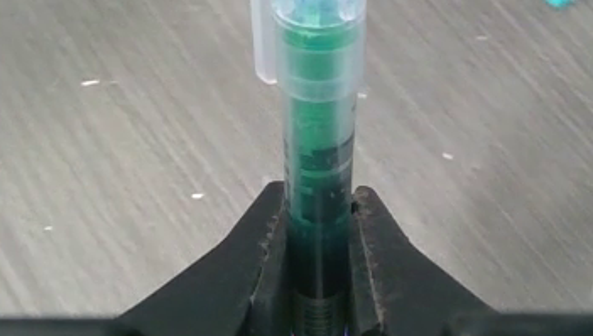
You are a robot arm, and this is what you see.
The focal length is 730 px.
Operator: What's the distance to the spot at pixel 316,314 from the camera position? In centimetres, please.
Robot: 11.9 centimetres
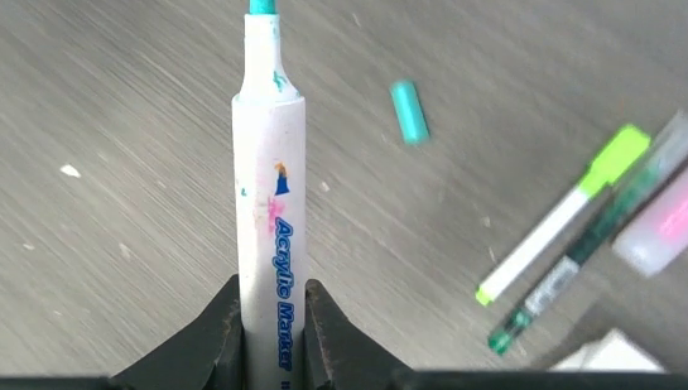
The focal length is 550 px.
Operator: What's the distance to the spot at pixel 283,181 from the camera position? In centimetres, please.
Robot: 9.4 centimetres
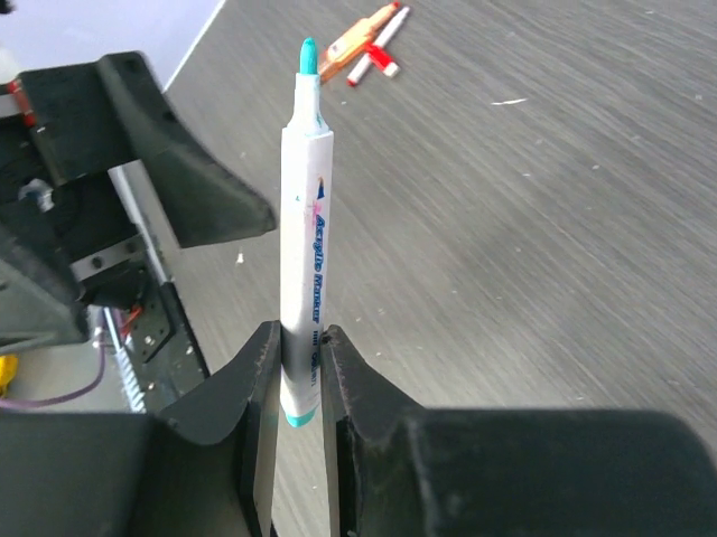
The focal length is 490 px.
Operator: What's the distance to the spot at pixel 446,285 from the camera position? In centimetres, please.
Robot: 36.9 centimetres
